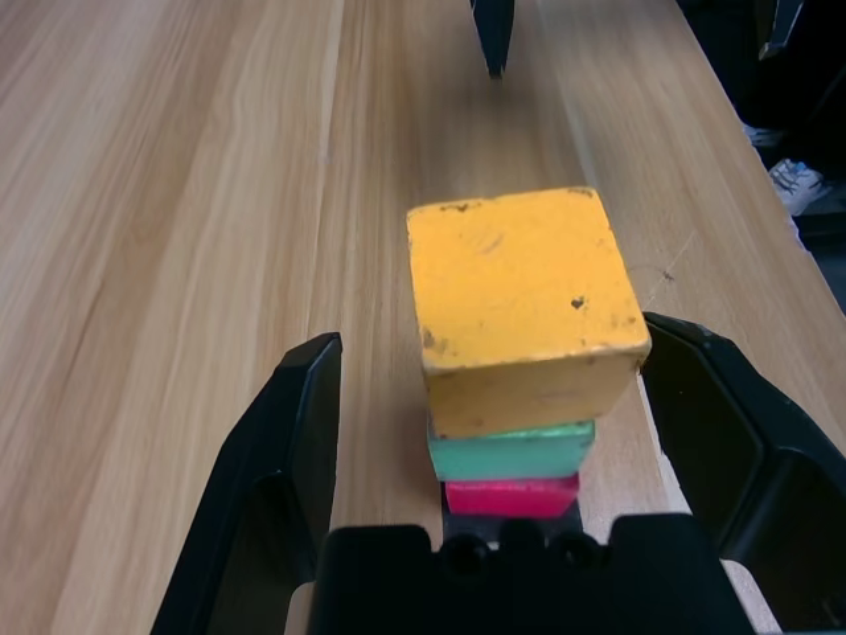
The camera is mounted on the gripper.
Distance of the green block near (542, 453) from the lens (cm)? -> about 13 centimetres
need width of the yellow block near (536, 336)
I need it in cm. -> about 4 centimetres
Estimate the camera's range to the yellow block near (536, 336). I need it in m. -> about 0.09 metres
